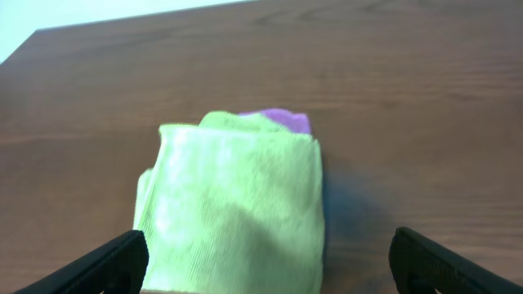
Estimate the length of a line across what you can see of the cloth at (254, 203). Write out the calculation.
True span ≈ 15.5 cm
Edges: (136, 200), (320, 205)
Span in the image = √((320 - 136)² + (205 - 200)²) = 184 px
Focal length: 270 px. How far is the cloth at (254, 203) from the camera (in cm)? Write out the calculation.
Depth = focal length · true span / span in the image = 270 · 15.5 / 184 = 22.7 cm
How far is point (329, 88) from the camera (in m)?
0.35
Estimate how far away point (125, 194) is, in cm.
29.4
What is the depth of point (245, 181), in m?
0.22
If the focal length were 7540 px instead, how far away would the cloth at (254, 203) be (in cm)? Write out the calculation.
Depth = focal length · true span / span in the image = 7540 · 15.5 / 184 = 635.2 cm
